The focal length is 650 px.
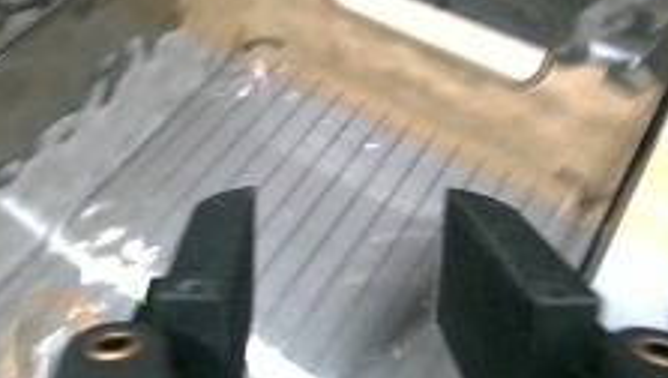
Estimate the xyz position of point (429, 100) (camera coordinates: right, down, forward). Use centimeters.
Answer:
(3.5, -3.3, 24.7)

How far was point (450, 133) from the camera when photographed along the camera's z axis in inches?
9.77

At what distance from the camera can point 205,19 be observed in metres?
0.244

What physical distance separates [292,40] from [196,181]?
7.2 cm

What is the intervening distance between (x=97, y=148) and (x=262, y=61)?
8.2 centimetres

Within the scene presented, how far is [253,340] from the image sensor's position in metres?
0.200

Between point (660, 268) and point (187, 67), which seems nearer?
point (660, 268)

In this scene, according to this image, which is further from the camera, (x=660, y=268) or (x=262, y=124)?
(x=262, y=124)

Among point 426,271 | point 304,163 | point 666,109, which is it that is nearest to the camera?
point 666,109

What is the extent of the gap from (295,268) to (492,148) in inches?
3.39

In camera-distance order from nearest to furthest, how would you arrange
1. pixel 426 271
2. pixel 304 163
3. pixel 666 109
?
pixel 666 109 < pixel 426 271 < pixel 304 163

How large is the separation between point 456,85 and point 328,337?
0.102m

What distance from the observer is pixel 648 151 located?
0.513ft

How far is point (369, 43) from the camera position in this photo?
24.8cm

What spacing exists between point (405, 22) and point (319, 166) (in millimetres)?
61

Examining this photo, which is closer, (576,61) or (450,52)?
(576,61)

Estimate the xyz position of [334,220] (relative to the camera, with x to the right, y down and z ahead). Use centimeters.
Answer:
(0.0, 1.1, 22.7)

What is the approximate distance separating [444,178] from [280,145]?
0.062 metres

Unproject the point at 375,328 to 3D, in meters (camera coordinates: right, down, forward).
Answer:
(0.013, 0.044, 0.205)

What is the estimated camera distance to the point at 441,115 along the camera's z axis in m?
0.247

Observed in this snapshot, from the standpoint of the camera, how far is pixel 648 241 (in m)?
0.230

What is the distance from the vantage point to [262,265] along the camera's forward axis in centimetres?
21.5

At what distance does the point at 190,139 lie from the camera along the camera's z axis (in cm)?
24.5
